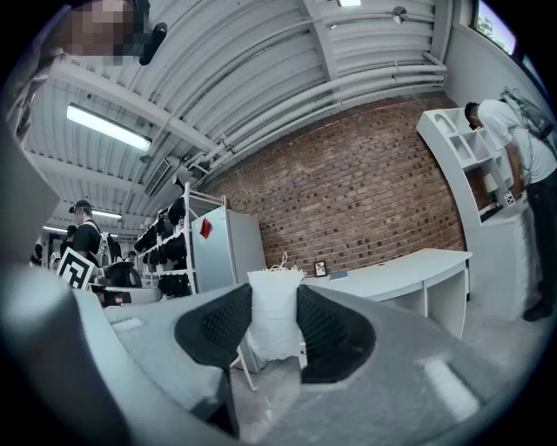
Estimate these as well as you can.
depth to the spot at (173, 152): 175 cm
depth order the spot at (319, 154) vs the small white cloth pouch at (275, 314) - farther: the spot at (319, 154)
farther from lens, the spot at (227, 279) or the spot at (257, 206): the spot at (257, 206)
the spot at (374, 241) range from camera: 103 cm
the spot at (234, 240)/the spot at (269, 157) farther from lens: the spot at (269, 157)
